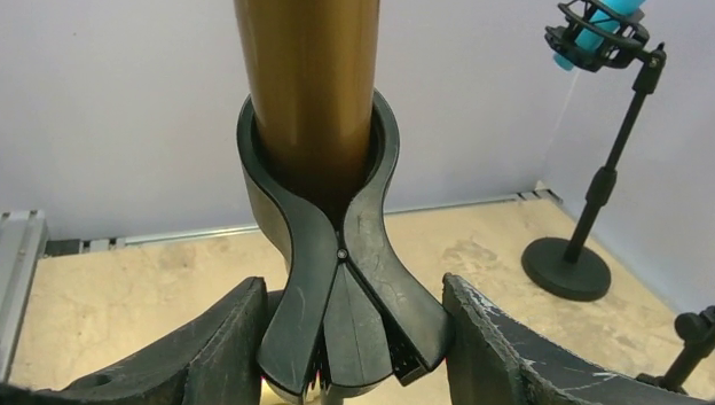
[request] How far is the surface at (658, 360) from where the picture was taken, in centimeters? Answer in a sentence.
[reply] The depth of the surface at (658, 360) is 52cm.
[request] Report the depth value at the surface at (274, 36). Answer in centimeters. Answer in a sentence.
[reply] The z-distance from the camera to the surface at (274, 36) is 11cm.
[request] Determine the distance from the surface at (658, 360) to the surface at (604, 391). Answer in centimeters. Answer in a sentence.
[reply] The surface at (604, 391) lies at a distance from the surface at (658, 360) of about 56cm.
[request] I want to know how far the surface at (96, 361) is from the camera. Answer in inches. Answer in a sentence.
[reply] The estimated depth of the surface at (96, 361) from the camera is 18in.
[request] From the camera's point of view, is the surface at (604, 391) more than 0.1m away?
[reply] no
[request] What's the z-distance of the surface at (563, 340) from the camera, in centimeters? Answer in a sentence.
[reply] The depth of the surface at (563, 340) is 53cm.
